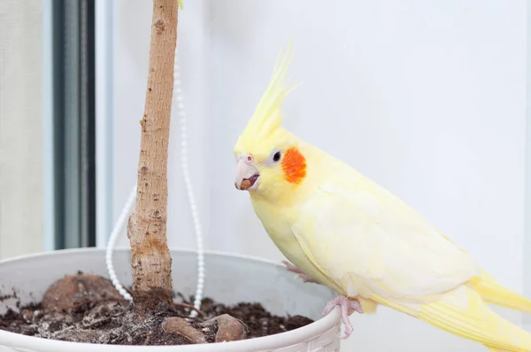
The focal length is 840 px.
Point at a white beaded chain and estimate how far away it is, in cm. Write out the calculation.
Position in the image: (190, 201)
Edge pixels: (132, 301), (176, 52)
Apparent size = √((176 − 132)² + (301 − 52)²) = 253 px
True size ≈ 14.0 cm
Depth = focal length × true size ÷ apparent size = 840 × 14.0 ÷ 253 = 46.5 cm
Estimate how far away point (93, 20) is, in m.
0.544
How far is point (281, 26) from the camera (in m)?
0.565
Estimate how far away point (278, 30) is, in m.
0.567
